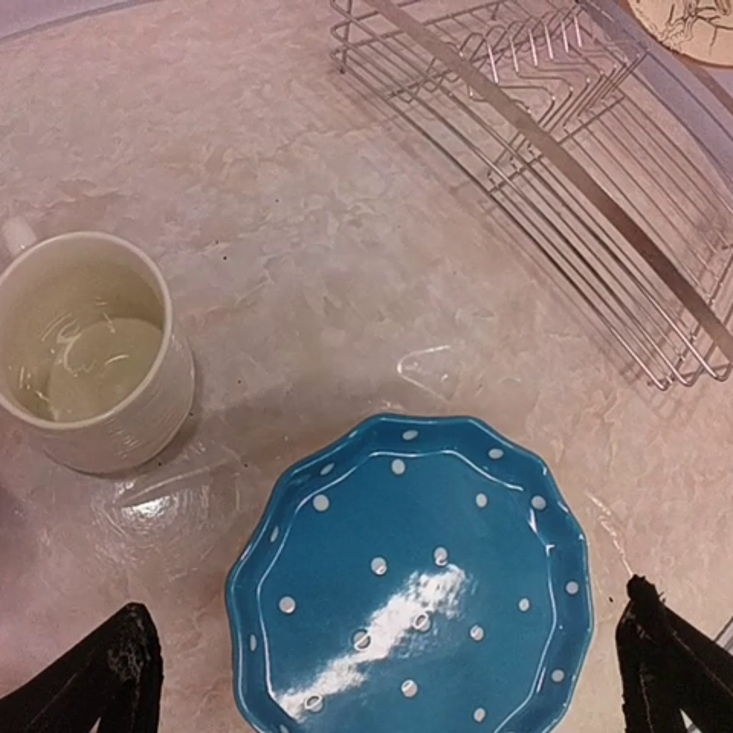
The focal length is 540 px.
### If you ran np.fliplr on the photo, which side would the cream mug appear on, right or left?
Right

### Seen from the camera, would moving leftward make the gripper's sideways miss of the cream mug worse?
No

